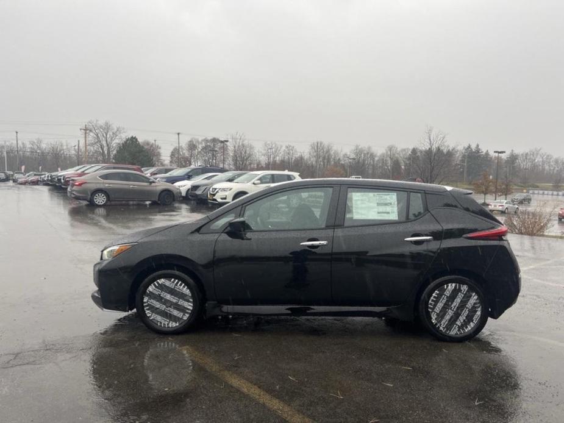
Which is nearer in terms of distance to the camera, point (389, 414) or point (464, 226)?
point (389, 414)

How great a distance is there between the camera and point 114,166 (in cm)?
2538

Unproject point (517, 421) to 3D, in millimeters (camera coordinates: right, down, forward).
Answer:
(1670, 1490, 3051)

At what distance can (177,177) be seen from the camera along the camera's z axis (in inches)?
1048

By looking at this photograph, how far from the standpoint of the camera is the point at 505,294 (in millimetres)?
4418

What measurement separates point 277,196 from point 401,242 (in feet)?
4.51

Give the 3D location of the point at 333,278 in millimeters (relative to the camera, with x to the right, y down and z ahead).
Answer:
(517, 680, 4340)

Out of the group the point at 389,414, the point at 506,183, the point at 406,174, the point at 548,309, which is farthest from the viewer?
the point at 506,183

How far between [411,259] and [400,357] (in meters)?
0.96

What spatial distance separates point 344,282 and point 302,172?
6150cm

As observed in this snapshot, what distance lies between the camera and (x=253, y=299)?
4418 millimetres

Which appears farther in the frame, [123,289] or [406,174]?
[406,174]

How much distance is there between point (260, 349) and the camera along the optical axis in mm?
4164

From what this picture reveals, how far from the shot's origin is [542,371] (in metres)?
3.85

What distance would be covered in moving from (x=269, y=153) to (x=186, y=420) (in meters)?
73.4

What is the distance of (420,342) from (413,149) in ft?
143

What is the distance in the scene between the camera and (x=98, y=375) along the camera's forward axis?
143 inches

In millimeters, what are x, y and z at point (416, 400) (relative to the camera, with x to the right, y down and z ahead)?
(1027, 1449, 3291)

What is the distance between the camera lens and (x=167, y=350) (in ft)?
13.5

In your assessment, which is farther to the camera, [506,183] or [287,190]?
[506,183]

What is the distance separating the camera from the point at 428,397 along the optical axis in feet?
11.0

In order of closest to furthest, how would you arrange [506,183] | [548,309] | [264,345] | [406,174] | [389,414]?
[389,414], [264,345], [548,309], [406,174], [506,183]

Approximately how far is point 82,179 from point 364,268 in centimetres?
1626
